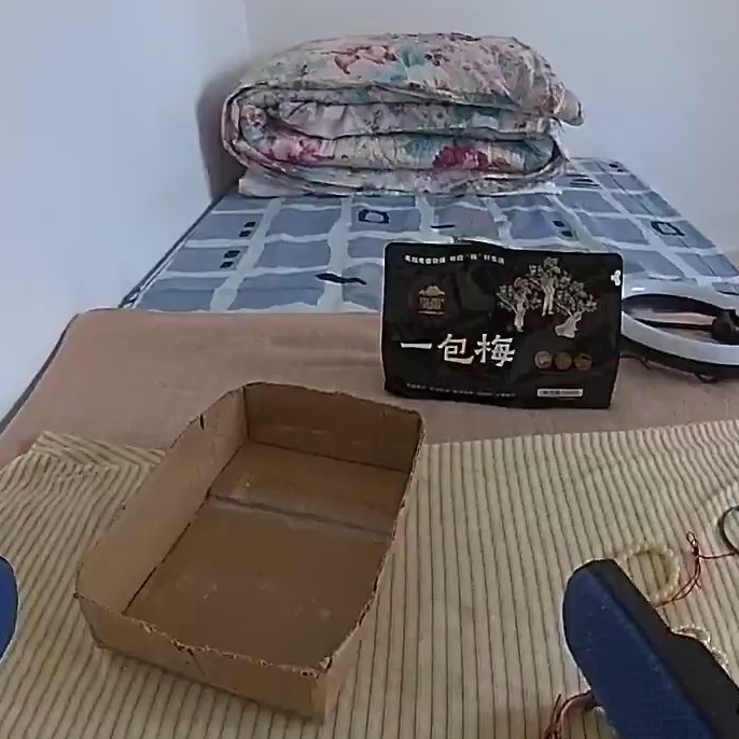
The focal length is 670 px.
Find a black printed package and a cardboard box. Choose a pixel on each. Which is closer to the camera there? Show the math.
Black printed package: pixel (482, 321), depth: about 61.3 cm
Cardboard box: pixel (236, 574), depth: about 45.5 cm
Compare the depths: 45.5 < 61.3
Closer to the camera: cardboard box
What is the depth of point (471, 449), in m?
0.564
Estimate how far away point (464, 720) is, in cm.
34.3
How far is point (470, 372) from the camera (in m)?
0.625
